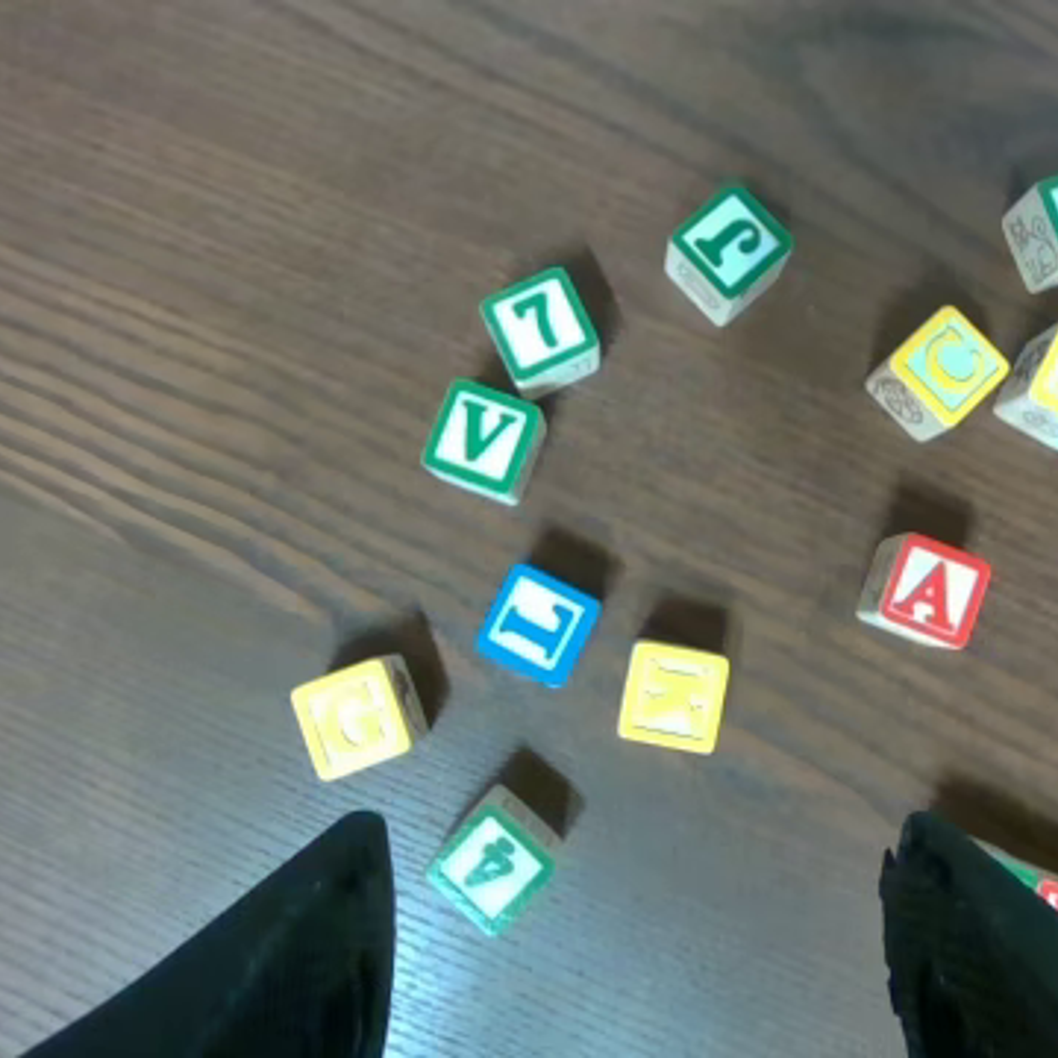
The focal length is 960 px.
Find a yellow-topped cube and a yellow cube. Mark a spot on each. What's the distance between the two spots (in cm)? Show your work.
Yellow-topped cube: pixel (941, 371), depth ≈ 30.5 cm
Yellow cube: pixel (674, 677), depth ≈ 29.6 cm
Difference in the image plane ≈ 12.9 cm
Depth difference = 30.5 - 29.6 = 0.9 cm
Straight-line distance = √(difference in the image plane² + depth difference²) = √(12.9² + 0.9²) = 12.9 cm
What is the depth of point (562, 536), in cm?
32.9
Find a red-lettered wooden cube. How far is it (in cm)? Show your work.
Location: (924, 592)
Opposite edges: (871, 573), (977, 608)
Size in the image = √((977 - 871)² + (608 - 573)²) = 112 px
Actual size ≈ 3.4 cm
Depth = focal length × actual size / size in the image = 960 × 3.4 / 112 = 29.1 cm
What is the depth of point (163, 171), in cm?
33.7
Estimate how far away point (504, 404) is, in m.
0.301
